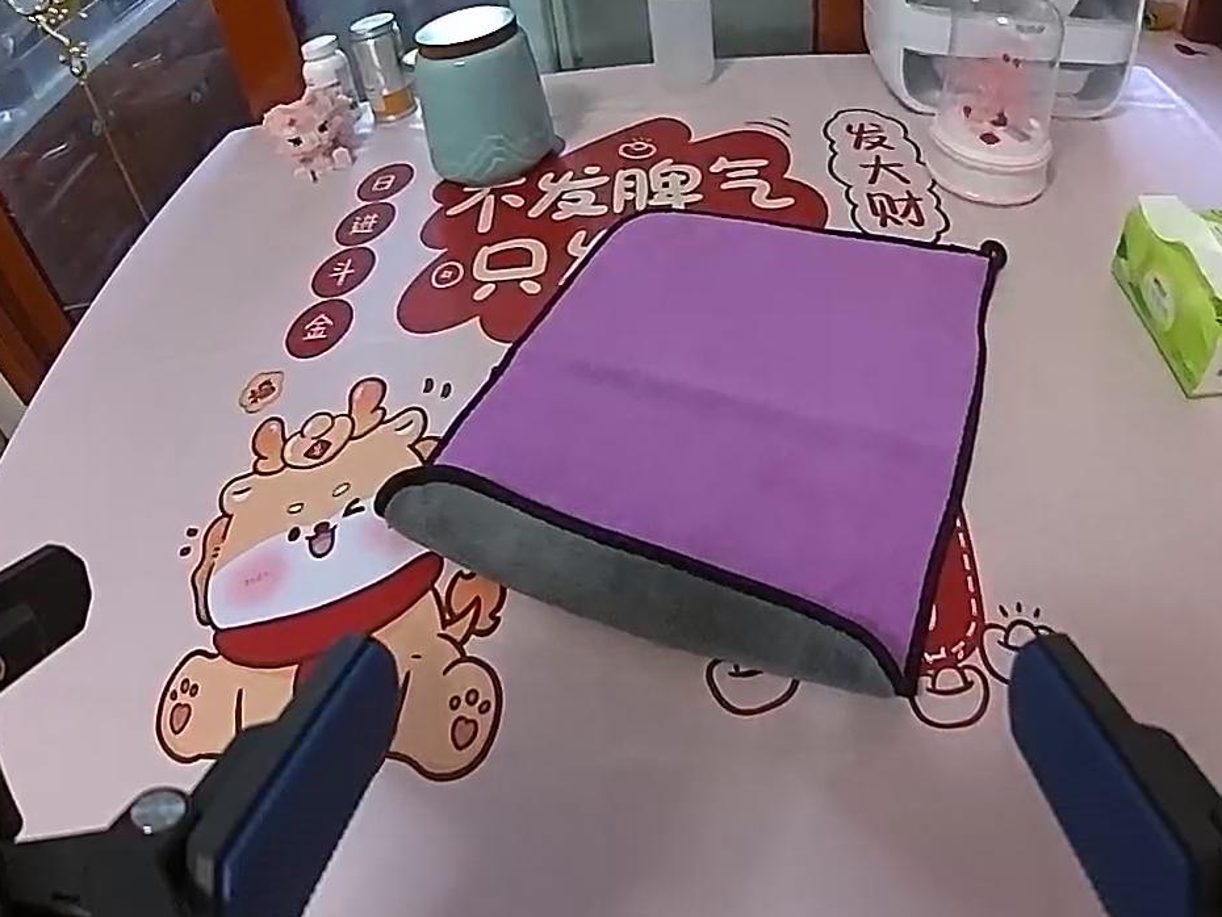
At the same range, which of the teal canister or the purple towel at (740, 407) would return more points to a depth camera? the purple towel
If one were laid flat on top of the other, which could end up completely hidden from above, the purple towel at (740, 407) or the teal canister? the teal canister
